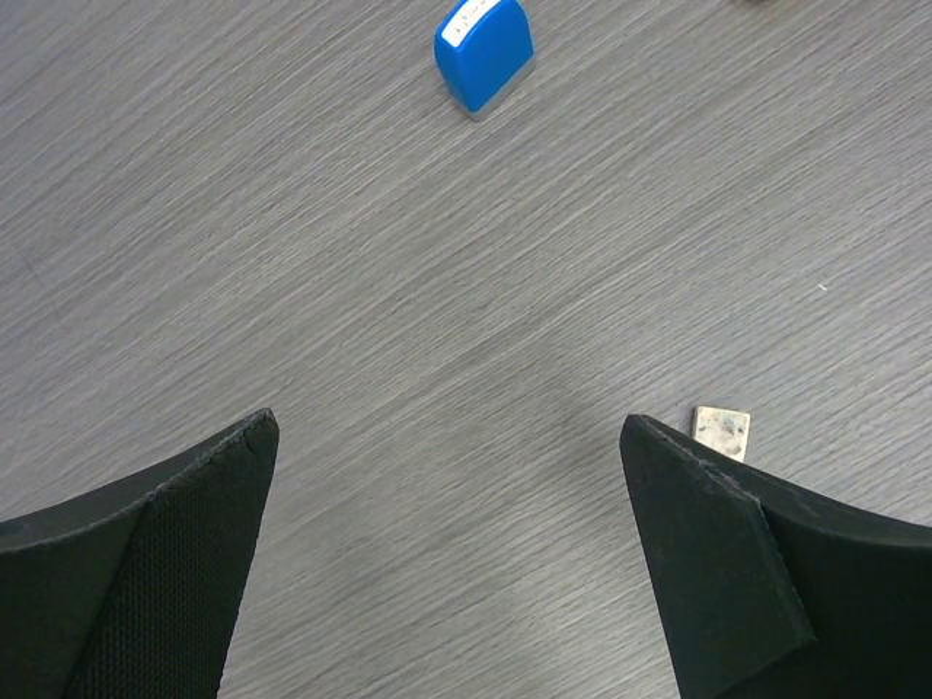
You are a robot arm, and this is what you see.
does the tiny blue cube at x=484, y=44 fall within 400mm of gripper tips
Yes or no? Yes
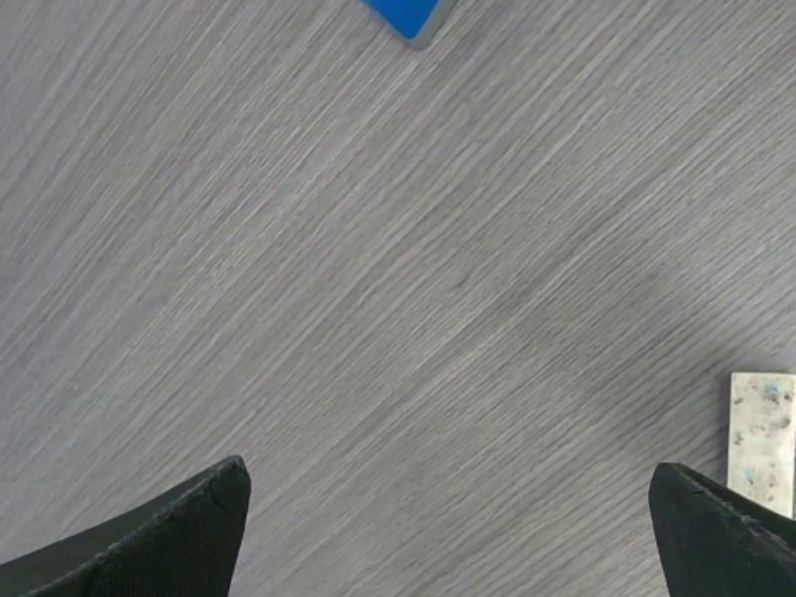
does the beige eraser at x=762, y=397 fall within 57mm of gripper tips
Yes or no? No
